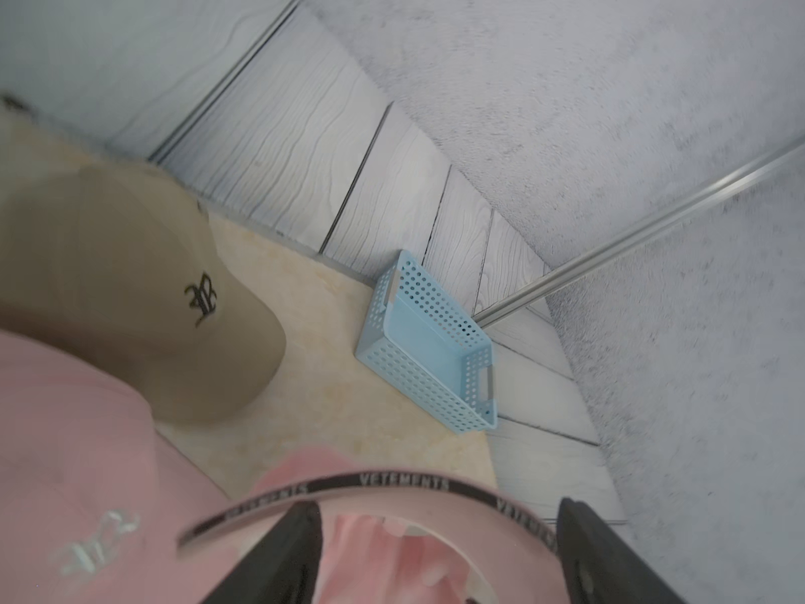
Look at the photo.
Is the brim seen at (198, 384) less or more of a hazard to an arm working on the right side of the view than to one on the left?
Less.

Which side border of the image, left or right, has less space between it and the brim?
Left.

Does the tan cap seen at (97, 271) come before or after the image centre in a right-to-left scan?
After.

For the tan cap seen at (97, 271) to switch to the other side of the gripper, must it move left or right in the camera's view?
Right.

